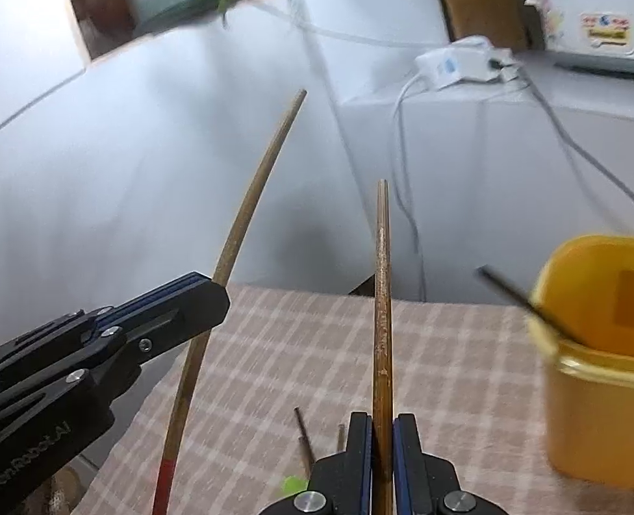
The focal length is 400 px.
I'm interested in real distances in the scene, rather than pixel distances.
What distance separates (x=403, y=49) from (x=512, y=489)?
0.643 meters

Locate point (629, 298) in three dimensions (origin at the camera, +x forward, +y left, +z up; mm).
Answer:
(210, -209, -21)

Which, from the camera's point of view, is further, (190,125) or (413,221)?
(413,221)

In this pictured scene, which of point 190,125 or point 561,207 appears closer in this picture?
point 561,207

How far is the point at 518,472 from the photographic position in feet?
0.756

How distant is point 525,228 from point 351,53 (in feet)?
1.190

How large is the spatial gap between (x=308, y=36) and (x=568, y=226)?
428mm

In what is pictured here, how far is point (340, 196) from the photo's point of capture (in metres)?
0.621

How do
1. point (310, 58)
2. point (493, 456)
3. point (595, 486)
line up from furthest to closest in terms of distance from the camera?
point (310, 58) > point (493, 456) > point (595, 486)

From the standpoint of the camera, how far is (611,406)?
15.2 centimetres

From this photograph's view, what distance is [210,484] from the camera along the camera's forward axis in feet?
1.070

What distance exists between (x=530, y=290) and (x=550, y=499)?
1.028 ft

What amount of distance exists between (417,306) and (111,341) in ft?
1.142

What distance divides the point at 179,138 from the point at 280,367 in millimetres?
303

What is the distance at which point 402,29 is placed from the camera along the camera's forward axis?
0.590 meters

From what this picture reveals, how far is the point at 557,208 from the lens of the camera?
372 mm

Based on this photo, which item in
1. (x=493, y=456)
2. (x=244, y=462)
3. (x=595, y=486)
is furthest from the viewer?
(x=244, y=462)

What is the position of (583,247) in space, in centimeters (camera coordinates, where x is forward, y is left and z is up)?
(20.8, -16.2, 1.1)

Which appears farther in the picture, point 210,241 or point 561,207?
point 210,241

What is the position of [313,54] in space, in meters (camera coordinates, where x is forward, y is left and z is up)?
(0.530, 0.014, 0.296)

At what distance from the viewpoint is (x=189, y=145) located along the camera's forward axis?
0.475 meters

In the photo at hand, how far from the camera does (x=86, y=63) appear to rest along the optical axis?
0.381 meters

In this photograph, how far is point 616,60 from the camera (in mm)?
371
